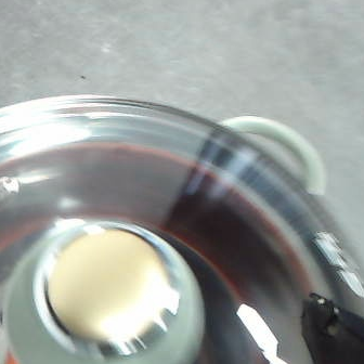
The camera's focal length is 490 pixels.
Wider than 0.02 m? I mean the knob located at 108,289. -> Yes
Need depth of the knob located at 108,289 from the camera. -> Roughly 6.3 in.
